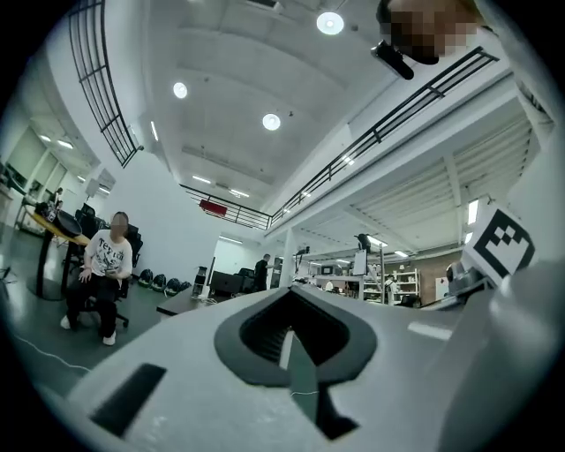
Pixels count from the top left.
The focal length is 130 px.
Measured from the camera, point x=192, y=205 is 330 cm away.
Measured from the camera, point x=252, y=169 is 644 cm away.
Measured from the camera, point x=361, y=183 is 178 cm away.
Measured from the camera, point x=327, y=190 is 235 cm away.
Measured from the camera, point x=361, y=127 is 241 cm away.
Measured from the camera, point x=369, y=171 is 167 cm away.
